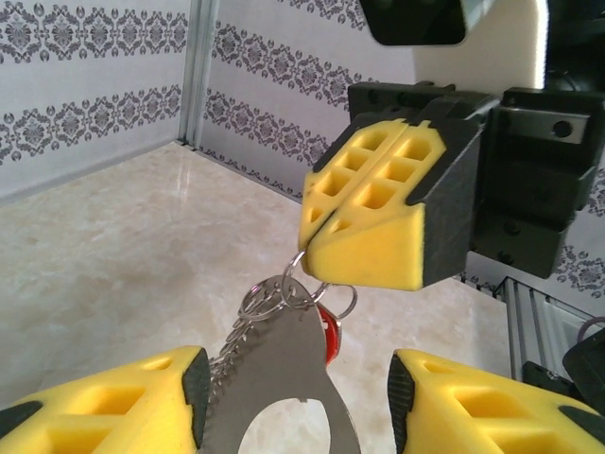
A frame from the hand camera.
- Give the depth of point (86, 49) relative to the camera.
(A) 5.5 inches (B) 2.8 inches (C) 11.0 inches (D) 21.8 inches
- D
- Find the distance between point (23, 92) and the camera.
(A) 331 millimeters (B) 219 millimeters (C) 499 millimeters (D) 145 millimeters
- C
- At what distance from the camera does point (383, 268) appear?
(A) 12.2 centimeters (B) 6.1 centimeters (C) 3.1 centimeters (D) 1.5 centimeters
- A
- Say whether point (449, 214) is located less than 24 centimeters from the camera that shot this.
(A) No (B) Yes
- B
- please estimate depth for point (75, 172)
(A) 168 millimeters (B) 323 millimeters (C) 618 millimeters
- C
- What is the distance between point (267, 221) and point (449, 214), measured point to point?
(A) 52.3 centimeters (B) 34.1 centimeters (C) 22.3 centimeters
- A
